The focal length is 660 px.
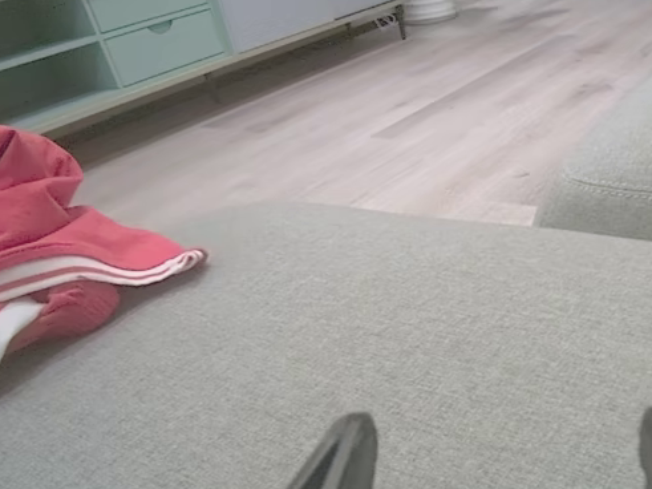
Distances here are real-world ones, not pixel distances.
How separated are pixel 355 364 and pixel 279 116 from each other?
2.149m

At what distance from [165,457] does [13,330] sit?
132mm

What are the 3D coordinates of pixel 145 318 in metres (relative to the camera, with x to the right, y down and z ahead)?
(-0.097, 0.042, 0.393)

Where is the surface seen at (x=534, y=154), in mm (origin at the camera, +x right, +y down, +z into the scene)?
(494, -223, 1577)

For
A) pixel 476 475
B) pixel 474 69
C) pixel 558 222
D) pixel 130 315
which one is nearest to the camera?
pixel 476 475

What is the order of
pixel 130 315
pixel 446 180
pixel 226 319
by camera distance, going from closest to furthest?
pixel 226 319 < pixel 130 315 < pixel 446 180

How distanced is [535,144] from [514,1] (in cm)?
231.9

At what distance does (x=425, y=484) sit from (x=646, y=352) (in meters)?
0.107

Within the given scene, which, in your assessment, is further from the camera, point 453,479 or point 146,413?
point 146,413

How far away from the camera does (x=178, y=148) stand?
229.1 centimetres

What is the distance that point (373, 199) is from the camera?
5.057 feet

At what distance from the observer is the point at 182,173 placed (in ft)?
6.733

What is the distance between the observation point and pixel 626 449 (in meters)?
0.193

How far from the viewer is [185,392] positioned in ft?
1.011

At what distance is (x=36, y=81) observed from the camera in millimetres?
2336

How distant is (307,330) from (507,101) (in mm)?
1828

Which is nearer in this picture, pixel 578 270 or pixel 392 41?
pixel 578 270

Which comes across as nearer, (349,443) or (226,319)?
(349,443)

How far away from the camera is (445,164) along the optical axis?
1.654 metres

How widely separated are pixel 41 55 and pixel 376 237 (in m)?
2.006

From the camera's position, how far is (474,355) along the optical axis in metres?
0.270

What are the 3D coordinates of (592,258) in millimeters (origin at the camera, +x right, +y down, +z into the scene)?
(144, 4, 345)

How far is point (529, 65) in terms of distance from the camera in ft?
7.690
